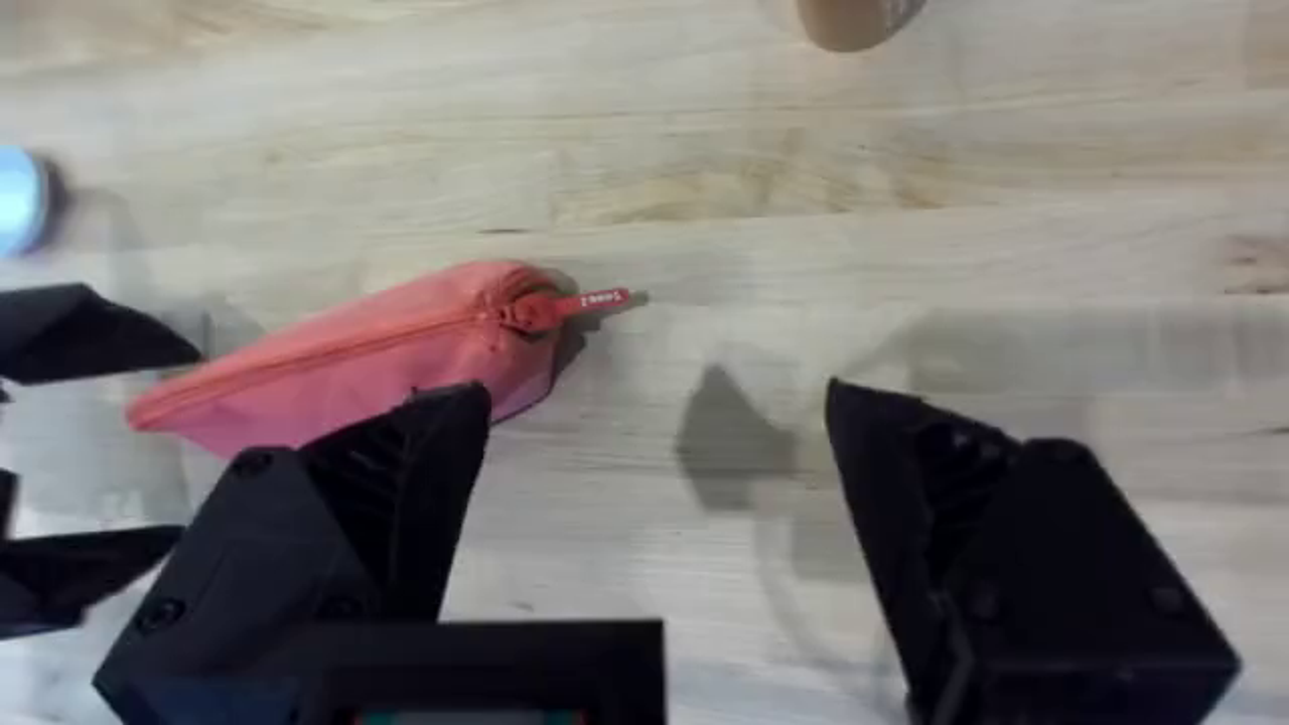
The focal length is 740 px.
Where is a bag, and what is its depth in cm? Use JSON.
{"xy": [454, 329], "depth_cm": 34.8}
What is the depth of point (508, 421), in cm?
41.5
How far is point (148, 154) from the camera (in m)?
0.505
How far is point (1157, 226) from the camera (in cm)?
33.3
